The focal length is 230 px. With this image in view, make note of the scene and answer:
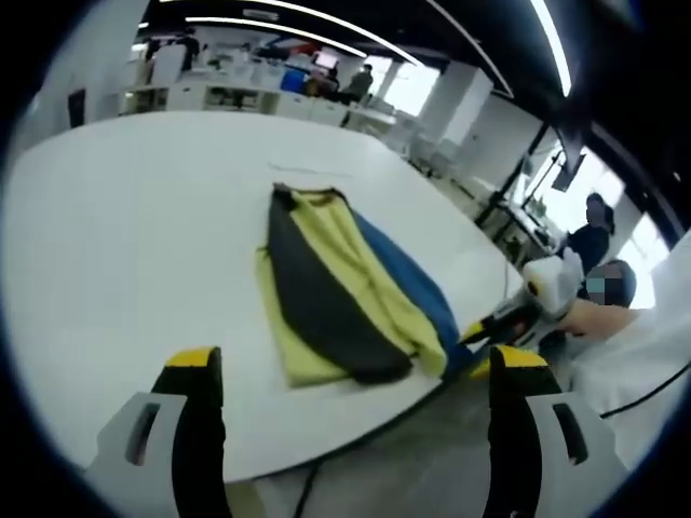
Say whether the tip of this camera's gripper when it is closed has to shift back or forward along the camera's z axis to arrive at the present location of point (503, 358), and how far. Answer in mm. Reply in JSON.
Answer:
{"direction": "back", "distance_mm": 42}

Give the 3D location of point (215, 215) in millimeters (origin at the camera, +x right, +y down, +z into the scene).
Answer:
(-239, -66, 337)

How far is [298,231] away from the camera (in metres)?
0.381

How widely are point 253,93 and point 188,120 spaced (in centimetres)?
365.6

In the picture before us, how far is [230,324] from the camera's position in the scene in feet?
0.751

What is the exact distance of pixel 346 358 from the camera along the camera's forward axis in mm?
240

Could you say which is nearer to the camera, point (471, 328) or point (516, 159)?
point (471, 328)

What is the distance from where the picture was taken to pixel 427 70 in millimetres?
4582

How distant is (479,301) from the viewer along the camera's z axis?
458mm

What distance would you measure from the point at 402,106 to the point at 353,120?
122.78 inches

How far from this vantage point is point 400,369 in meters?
0.255

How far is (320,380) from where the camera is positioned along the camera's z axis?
8.71 inches

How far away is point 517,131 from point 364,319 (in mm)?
5283

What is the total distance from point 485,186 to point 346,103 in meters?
1.835

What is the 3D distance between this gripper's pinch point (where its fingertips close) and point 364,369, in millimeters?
130

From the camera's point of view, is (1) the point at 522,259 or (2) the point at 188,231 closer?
(2) the point at 188,231

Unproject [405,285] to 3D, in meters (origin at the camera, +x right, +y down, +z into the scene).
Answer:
(0.083, 0.052, 0.368)

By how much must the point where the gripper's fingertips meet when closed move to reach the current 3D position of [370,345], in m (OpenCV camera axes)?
(0.023, 0.066, 0.147)

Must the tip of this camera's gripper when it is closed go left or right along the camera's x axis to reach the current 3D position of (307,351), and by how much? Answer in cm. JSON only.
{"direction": "left", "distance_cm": 5.2}

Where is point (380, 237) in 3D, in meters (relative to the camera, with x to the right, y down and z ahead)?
(0.051, -0.031, 0.455)

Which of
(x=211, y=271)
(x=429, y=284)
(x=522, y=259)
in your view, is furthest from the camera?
(x=522, y=259)

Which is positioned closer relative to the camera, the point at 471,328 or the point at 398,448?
the point at 398,448

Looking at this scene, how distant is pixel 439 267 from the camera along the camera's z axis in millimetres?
493

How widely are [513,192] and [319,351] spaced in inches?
41.32

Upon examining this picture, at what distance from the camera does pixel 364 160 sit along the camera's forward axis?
2.759 feet

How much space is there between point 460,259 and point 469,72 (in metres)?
4.469

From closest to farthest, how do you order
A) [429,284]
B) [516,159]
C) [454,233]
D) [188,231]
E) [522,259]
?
1. [188,231]
2. [429,284]
3. [454,233]
4. [522,259]
5. [516,159]
